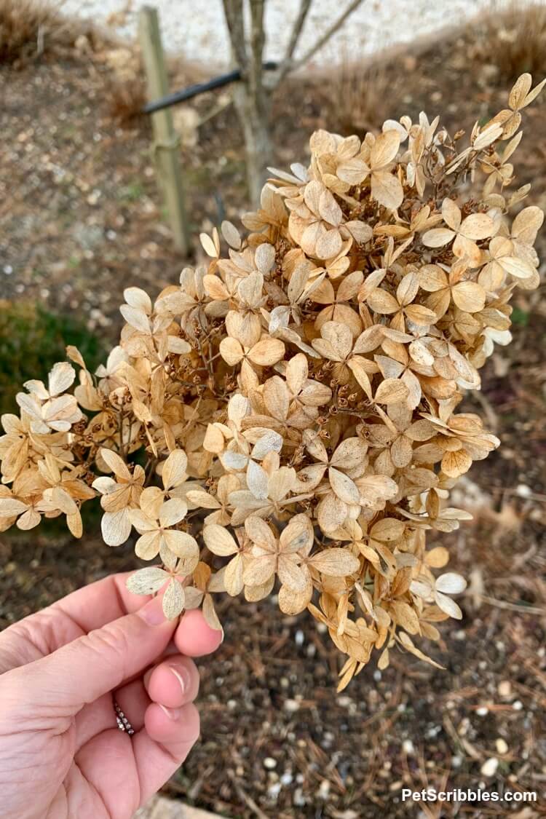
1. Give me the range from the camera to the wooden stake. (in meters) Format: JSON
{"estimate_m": 2.45}
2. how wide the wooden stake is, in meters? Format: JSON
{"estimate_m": 0.05}
